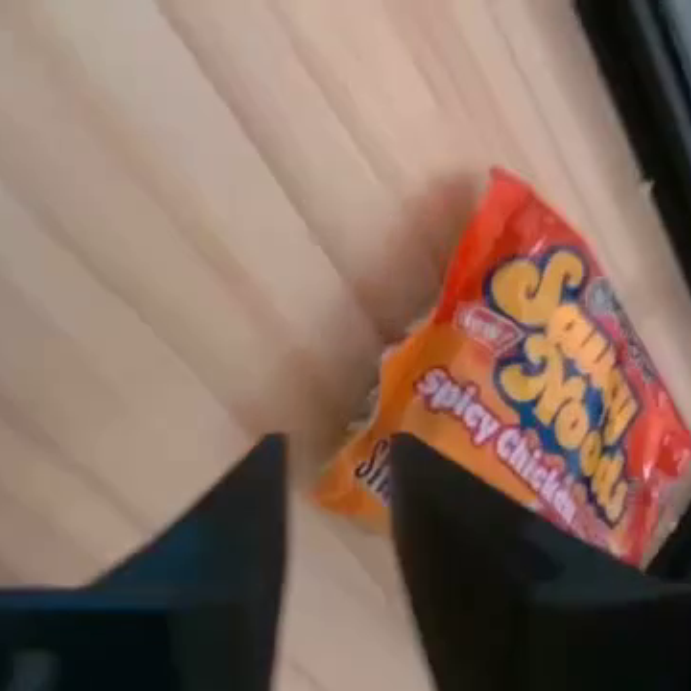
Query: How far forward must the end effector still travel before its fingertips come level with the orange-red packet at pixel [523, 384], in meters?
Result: ~0.066 m
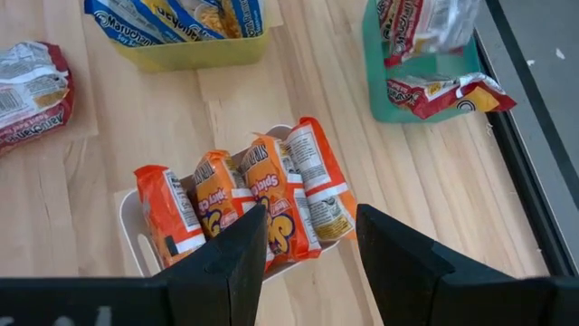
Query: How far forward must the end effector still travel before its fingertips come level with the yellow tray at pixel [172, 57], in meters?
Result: ~0.289 m
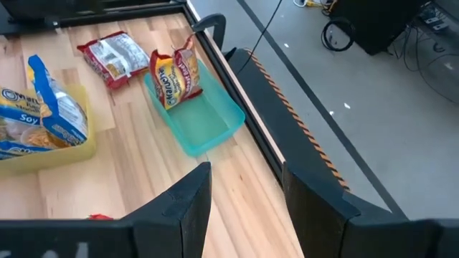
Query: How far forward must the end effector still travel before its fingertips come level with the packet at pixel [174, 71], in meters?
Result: ~0.346 m
